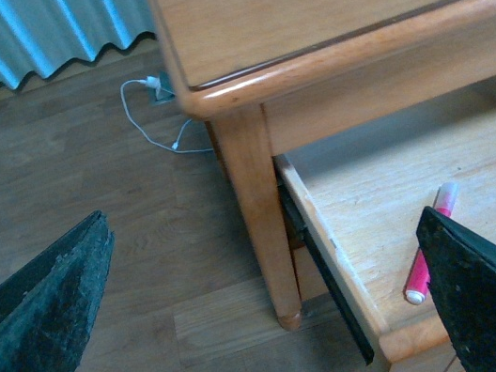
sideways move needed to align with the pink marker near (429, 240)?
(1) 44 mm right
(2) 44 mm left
1
